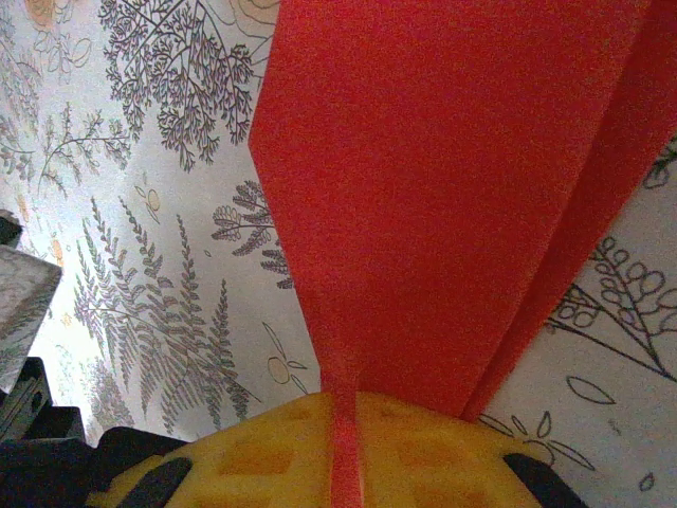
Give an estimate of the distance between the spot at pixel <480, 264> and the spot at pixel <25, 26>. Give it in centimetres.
23.0

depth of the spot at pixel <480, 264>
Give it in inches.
2.6

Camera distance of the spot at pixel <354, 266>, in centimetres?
8.5

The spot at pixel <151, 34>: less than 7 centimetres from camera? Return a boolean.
false

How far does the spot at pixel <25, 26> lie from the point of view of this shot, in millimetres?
186

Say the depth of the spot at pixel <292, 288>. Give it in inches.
4.0

